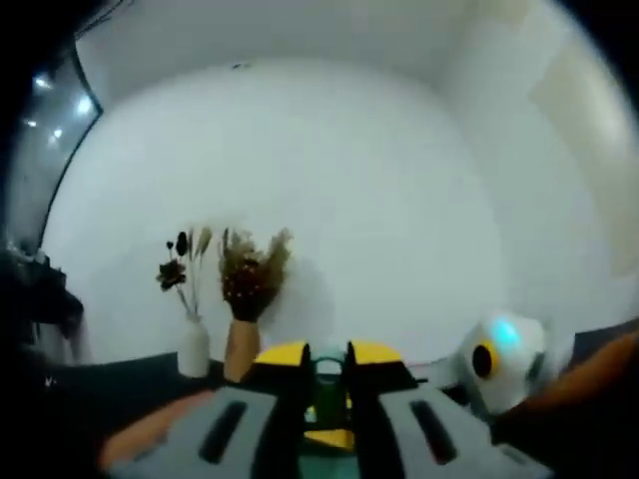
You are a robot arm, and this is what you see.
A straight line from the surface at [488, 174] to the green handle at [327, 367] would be 1.052 meters long.
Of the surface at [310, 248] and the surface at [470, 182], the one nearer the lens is the surface at [310, 248].
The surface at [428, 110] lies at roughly 0.920 meters from the camera.
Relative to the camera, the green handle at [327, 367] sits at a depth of 0.497 meters.
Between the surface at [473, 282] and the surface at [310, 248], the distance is 0.595 meters.
